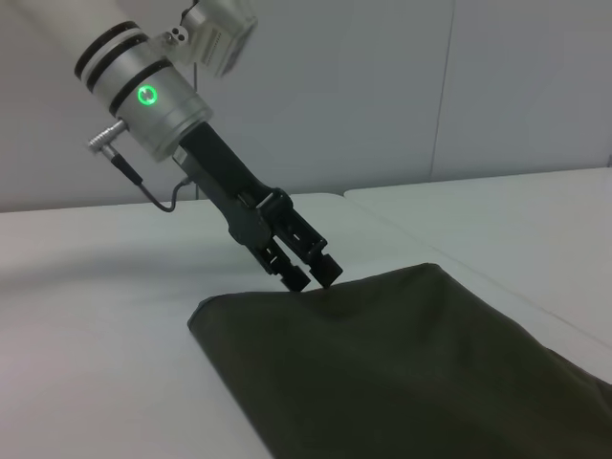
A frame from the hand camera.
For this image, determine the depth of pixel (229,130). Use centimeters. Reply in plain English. Depth: 78.8 centimetres.
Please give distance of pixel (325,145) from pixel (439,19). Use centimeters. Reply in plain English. 25.1 centimetres or so.
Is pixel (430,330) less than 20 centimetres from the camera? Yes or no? No.
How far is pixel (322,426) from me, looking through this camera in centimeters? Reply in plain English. 34.1 centimetres.
